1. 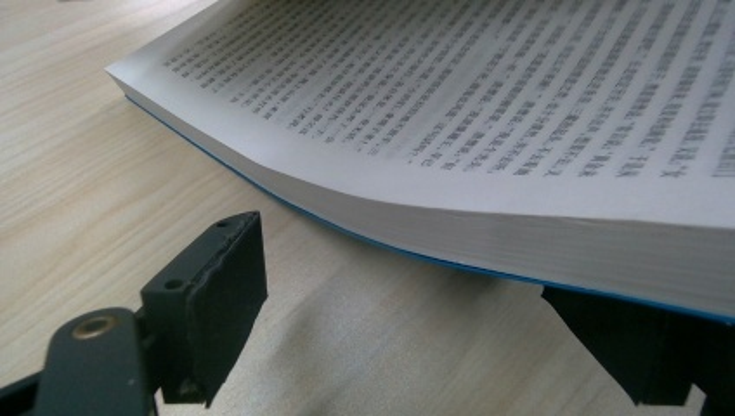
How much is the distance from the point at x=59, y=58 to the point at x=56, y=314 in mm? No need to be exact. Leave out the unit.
145
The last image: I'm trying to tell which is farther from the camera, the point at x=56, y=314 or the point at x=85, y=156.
point at x=85, y=156
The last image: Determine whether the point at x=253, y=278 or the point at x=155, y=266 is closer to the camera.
point at x=253, y=278
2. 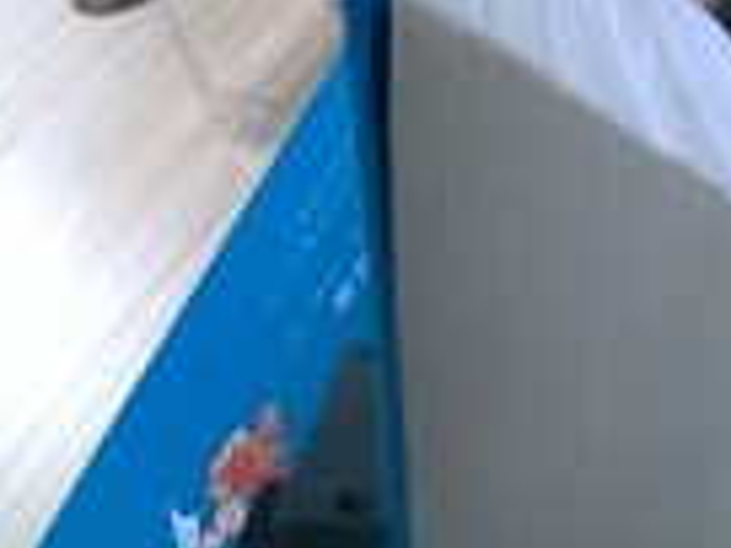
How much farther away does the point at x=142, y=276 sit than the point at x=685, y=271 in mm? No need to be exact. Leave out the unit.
336
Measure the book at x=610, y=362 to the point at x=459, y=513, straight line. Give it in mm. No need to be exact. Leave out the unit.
13
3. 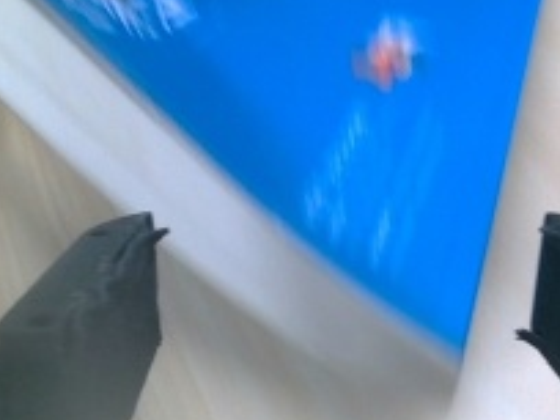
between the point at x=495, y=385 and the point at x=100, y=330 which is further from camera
point at x=495, y=385
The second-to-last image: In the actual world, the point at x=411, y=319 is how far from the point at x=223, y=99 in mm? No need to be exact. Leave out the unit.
385
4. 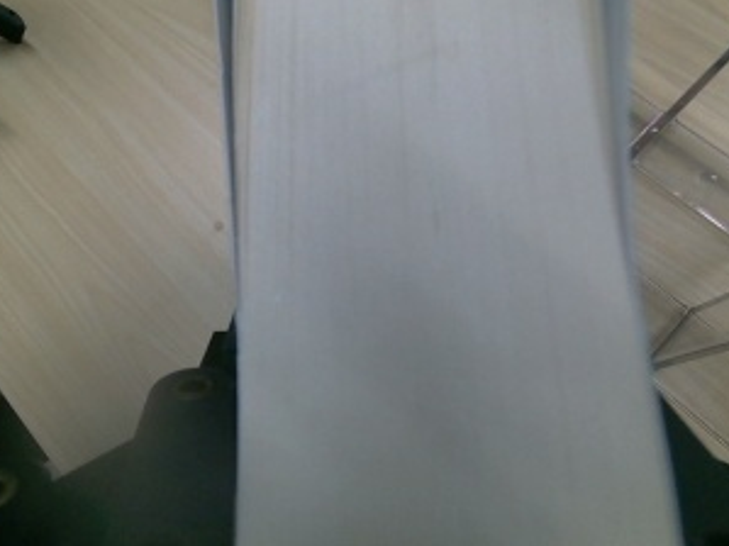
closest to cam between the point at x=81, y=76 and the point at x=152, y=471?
point at x=152, y=471
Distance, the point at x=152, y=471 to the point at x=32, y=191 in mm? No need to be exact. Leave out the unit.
325
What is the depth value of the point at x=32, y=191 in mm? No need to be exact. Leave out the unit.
318
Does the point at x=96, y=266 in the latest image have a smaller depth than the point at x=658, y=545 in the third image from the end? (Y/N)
N
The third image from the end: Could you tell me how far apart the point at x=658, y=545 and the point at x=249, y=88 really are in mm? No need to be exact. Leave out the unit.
404
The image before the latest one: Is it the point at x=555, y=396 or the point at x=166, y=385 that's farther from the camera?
point at x=166, y=385
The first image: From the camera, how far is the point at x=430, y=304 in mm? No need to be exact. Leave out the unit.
128
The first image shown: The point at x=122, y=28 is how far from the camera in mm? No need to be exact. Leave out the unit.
209
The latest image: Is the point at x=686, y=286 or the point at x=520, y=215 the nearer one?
point at x=520, y=215
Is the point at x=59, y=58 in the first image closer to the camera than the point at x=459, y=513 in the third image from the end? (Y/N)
N
